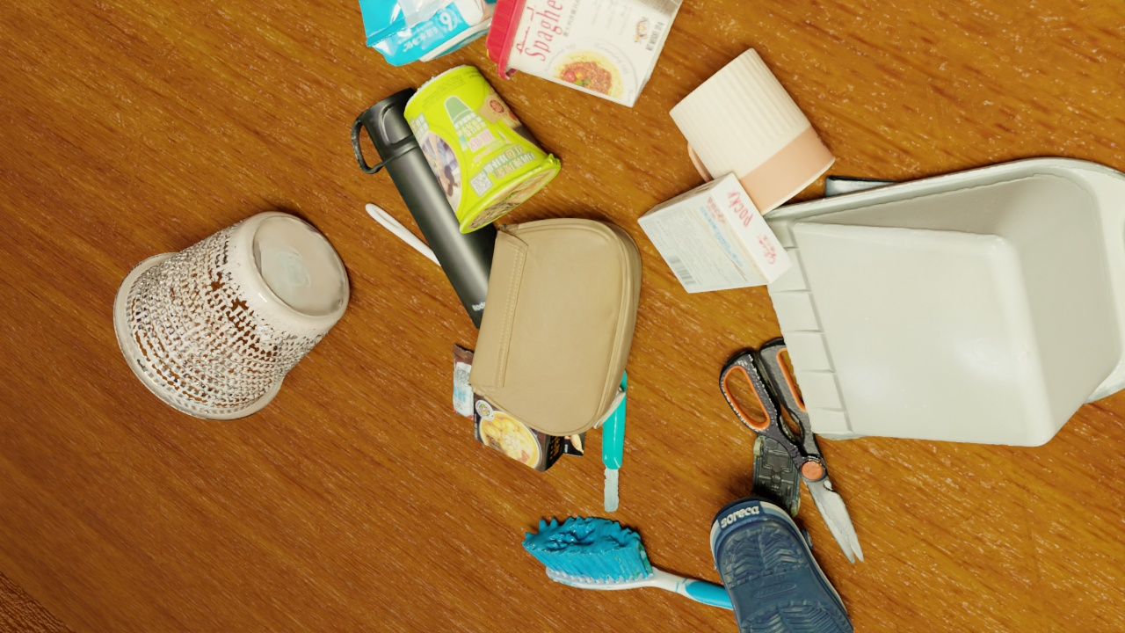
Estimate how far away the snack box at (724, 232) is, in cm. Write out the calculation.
Edges: (696, 186), (762, 285)
True span across the view ≈ 9.8 cm
Span in the image = √((762 − 696)² + (285 − 186)²) = 119 px
Focal length ≈ 810 px
Depth = focal length × true span ÷ span in the image = 810 × 9.8 ÷ 119 = 66.7 cm
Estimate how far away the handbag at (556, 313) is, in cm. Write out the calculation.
Edges: (587, 219), (545, 434)
True span across the view ≈ 21.0 cm
Span in the image = √((587 − 545)² + (434 − 219)²) = 219 px
Depth = focal length × true span ÷ span in the image = 810 × 21.0 ÷ 219 = 77.7 cm
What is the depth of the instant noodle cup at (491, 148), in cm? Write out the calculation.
Edges: (432, 77), (516, 206)
True span across the view ≈ 14.1 cm
Span in the image = √((516 − 432)² + (206 − 77)²) = 154 px
Depth = focal length × true span ÷ span in the image = 810 × 14.1 ÷ 154 = 74.2 cm
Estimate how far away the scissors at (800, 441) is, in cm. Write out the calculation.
Edges: (767, 341), (851, 563)
True span across the view ≈ 22.3 cm
Span in the image = √((851 − 767)² + (563 − 341)²) = 237 px
Depth = focal length × true span ÷ span in the image = 810 × 22.3 ÷ 237 = 76.2 cm
